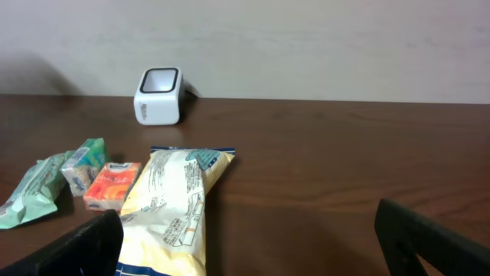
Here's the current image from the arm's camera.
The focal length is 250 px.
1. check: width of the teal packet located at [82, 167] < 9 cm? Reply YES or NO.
YES.
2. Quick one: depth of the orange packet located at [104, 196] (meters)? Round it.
0.30 m.
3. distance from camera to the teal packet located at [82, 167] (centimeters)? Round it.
32 cm.
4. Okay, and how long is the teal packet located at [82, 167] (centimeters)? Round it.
7 cm.
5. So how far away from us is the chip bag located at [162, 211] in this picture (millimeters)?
264 mm.
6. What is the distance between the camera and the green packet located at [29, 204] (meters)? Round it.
0.29 m.
